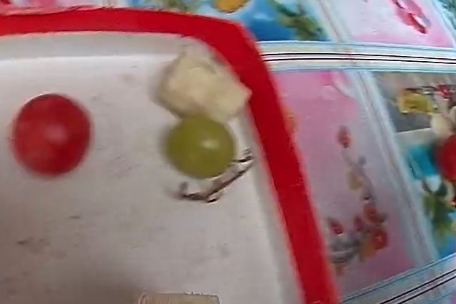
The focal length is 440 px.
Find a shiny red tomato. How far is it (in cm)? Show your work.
Location: (52, 126)
Edge pixels: (32, 171), (68, 99)
Size in the image = sqrt((68 - 32)^2 + (171 - 99)^2) = 80 px
Physical size ≈ 3.1 cm
Distance from the camera = focal length * physical size / size in the image = 440 * 3.1 / 80 = 17.1 cm
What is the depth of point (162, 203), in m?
0.19
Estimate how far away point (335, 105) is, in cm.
24.0
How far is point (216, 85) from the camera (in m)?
0.19
